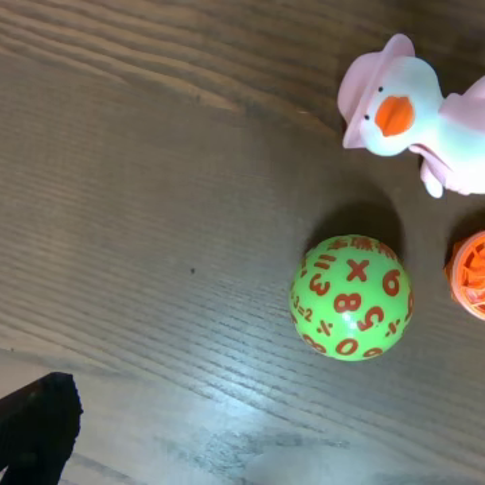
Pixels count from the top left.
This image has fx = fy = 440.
<question>Would the green ball mostly fit inside a crop of the image's right half?
a: no
b: yes</question>
<answer>b</answer>
<question>Where, left or right, would the green ball be in a top-bottom flipped copy of the picture?
a: left
b: right</question>
<answer>b</answer>
